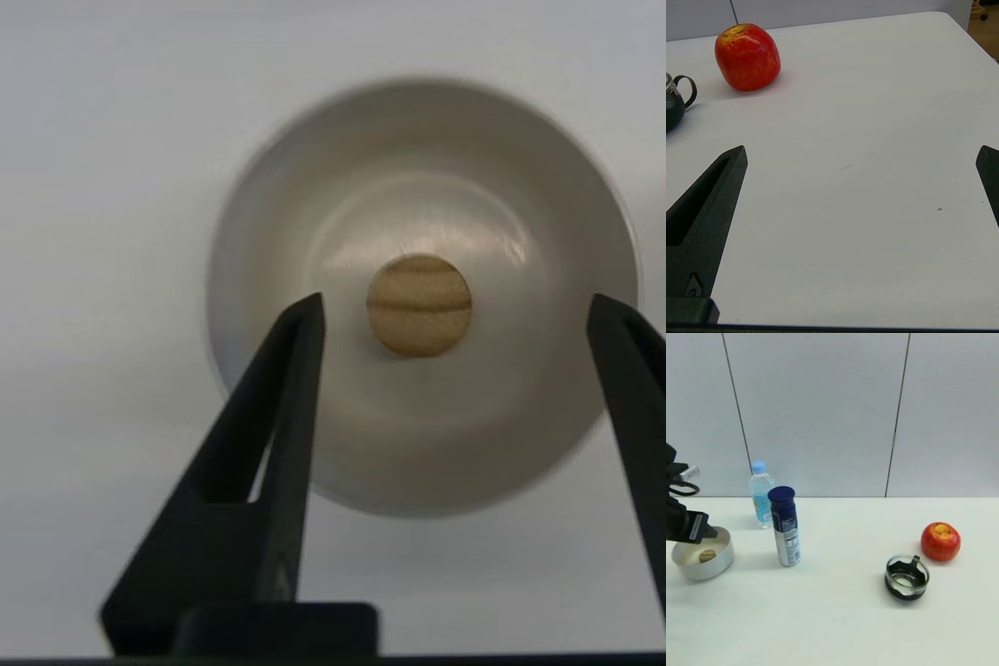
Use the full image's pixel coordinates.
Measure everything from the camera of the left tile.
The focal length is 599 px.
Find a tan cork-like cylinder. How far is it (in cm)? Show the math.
Position in the image: (420, 306)
Edge pixels: (366, 305), (472, 305)
Apparent span = 472 - 366 = 106 px
Physical span: about 3.6 cm
Distance from the camera = focal length * physical span / apparent span = 599 * 3.6 / 106 = 20.3 cm
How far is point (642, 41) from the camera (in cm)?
21.1
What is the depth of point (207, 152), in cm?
22.2
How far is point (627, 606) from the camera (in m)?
0.228
